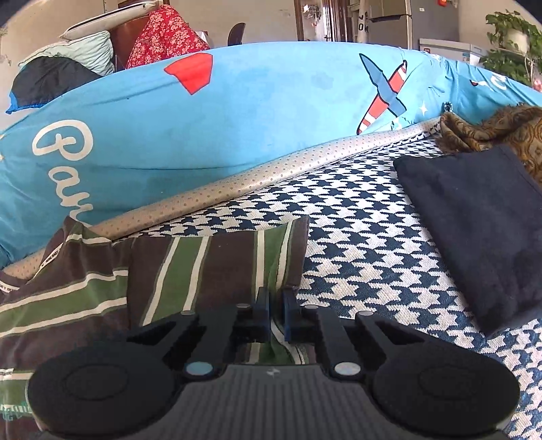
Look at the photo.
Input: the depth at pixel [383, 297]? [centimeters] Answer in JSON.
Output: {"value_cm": 16.2}
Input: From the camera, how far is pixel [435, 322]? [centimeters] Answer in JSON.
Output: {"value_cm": 14.0}
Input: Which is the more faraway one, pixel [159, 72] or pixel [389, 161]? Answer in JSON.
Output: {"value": "pixel [389, 161]"}
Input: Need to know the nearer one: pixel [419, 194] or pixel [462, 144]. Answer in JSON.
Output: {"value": "pixel [419, 194]"}
